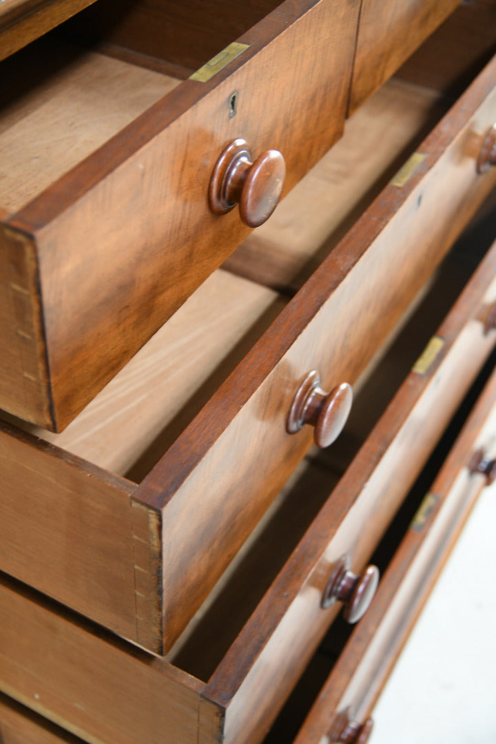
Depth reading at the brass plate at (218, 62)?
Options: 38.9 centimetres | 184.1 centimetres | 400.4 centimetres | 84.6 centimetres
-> 84.6 centimetres
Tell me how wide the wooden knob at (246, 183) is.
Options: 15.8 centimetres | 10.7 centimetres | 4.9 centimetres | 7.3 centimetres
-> 4.9 centimetres
